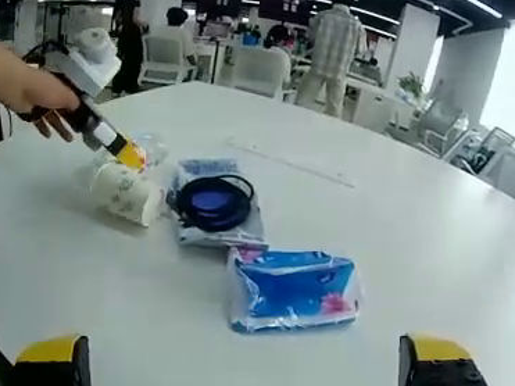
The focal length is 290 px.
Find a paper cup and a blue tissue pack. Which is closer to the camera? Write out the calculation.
Paper cup: at (118, 190), depth: about 32.8 cm
Blue tissue pack: at (282, 289), depth: about 27.3 cm
Depths: 27.3 < 32.8
Answer: blue tissue pack
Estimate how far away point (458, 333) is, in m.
0.275
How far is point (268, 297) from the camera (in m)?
0.271
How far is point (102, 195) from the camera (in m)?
0.330
